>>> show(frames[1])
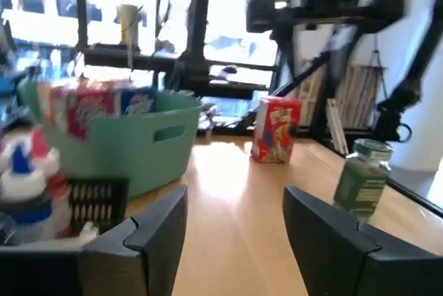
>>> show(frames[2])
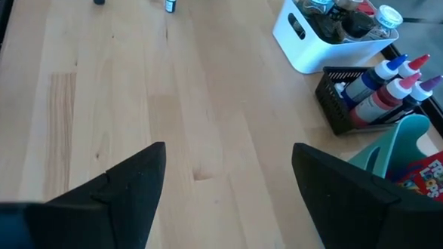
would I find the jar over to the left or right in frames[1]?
right
